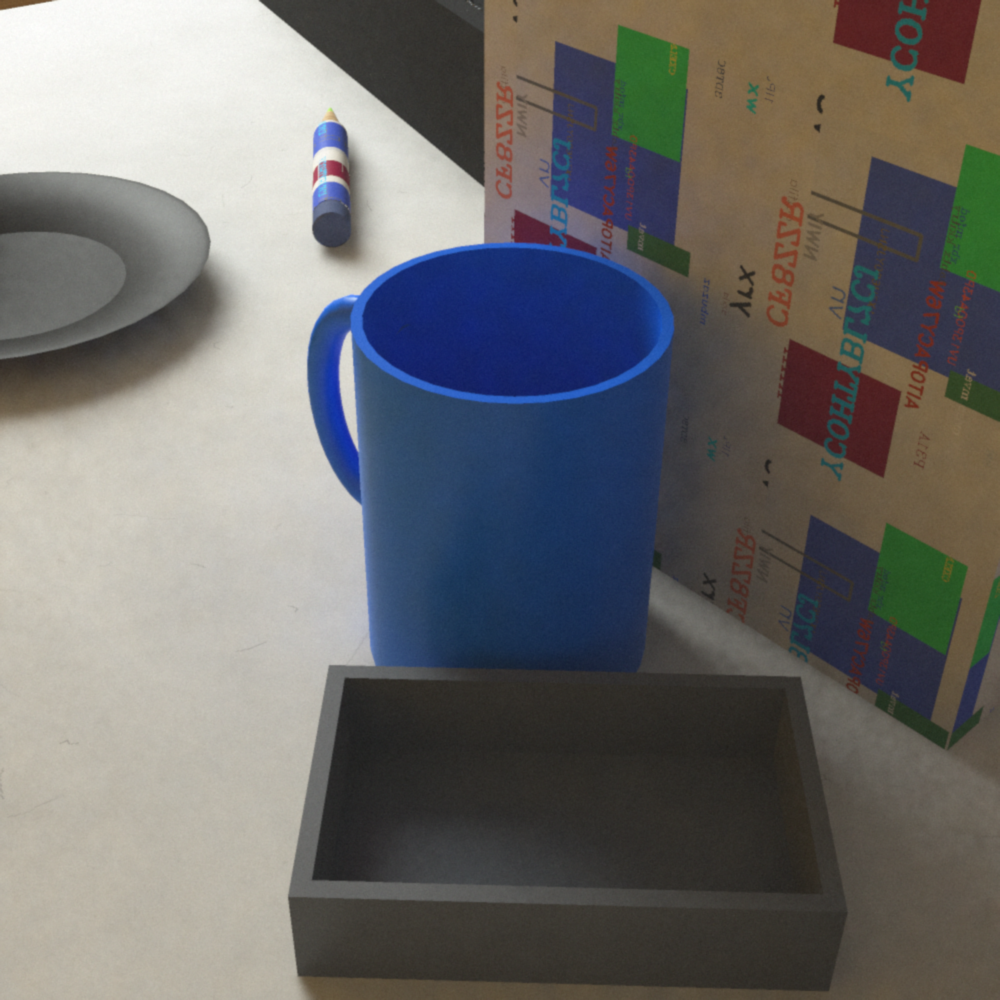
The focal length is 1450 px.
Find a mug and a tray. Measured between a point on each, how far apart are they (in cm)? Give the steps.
Mug: at (502, 478), depth: about 35.8 cm
Tray: at (566, 821), depth: about 38.1 cm
Difference in the image plane: about 9.1 cm
Depth difference = 38.1 - 35.8 = 2.3 cm
Distance = sqrt(difference in the image plane^2 + depth difference^2) = sqrt(9.1^2 + 2.3^2) = 9.4 cm
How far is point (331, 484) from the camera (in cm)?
50.5
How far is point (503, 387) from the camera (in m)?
0.44
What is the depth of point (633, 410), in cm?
36.1
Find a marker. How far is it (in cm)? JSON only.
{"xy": [331, 183], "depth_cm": 66.3}
